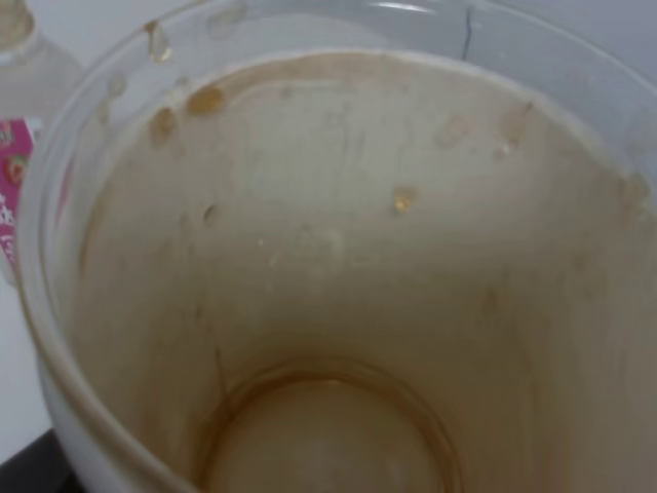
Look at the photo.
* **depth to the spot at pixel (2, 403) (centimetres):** 26.5
